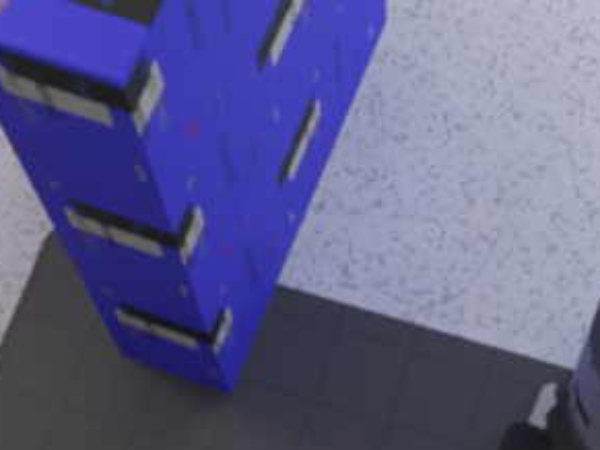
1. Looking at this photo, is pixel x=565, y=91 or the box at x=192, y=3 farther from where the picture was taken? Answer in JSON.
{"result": "pixel x=565, y=91"}
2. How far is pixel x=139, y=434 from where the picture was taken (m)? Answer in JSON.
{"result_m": 0.665}
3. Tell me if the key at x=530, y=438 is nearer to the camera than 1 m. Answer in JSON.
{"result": true}
